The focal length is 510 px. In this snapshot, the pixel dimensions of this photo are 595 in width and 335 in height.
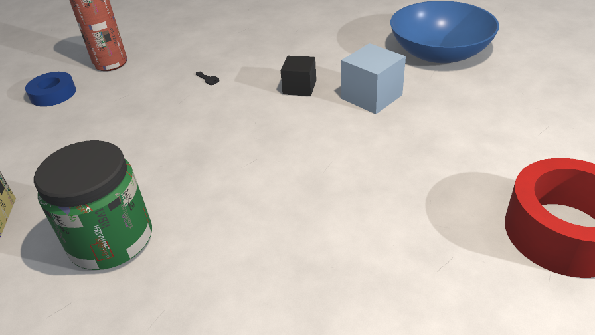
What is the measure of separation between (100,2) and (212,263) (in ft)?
1.478

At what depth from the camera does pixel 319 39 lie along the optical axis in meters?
0.835

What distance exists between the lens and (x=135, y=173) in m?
0.607

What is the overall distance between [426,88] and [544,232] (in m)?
0.310

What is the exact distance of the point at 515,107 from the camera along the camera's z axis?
66.0 cm

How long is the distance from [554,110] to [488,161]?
0.143 meters

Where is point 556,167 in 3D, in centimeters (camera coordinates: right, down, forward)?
(25.2, 0.0, 49.9)

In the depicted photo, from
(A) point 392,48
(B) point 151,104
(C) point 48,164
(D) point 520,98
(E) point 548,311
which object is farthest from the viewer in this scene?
(A) point 392,48

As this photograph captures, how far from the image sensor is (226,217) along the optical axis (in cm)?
54.2

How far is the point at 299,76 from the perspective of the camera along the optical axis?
690 millimetres

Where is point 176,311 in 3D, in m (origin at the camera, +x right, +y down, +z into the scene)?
(-0.107, 0.128, 0.458)

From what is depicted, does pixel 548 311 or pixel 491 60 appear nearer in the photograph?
pixel 548 311

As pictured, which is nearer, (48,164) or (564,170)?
(48,164)

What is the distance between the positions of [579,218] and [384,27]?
464mm

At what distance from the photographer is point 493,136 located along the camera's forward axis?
0.618 m

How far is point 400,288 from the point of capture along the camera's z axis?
0.462 meters

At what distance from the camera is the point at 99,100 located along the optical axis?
0.736 meters
